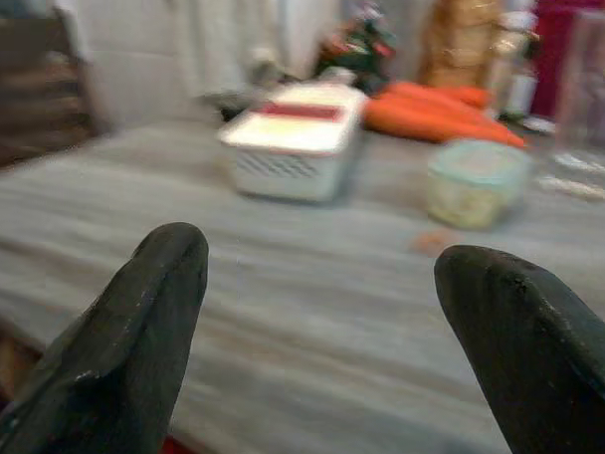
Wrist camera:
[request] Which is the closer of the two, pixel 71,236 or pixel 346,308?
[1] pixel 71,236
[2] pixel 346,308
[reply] [2] pixel 346,308
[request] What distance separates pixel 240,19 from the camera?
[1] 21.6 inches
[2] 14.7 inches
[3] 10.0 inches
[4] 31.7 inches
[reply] [4] 31.7 inches
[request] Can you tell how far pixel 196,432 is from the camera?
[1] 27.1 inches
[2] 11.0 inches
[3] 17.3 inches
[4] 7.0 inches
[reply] [4] 7.0 inches
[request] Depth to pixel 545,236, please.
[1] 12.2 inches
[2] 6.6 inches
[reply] [1] 12.2 inches
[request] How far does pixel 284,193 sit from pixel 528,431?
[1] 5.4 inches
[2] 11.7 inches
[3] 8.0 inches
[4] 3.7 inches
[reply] [2] 11.7 inches
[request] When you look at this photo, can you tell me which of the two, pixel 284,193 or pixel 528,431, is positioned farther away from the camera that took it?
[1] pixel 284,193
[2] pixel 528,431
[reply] [1] pixel 284,193
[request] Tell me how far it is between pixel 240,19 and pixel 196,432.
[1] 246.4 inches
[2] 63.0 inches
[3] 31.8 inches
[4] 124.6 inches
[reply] [3] 31.8 inches
